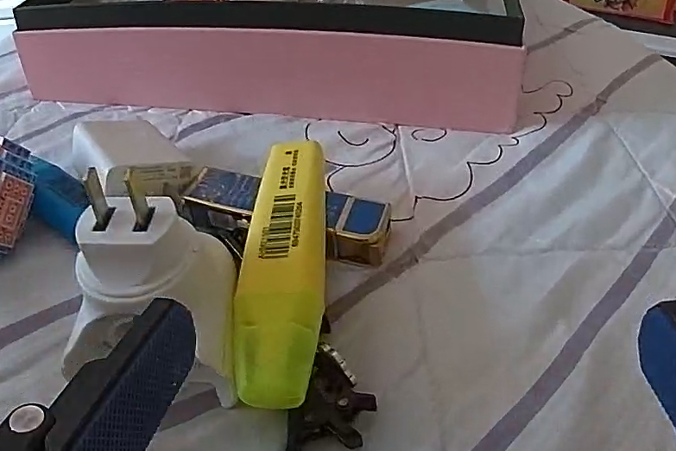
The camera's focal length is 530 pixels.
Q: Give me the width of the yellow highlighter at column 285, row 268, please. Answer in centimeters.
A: 2.6 cm
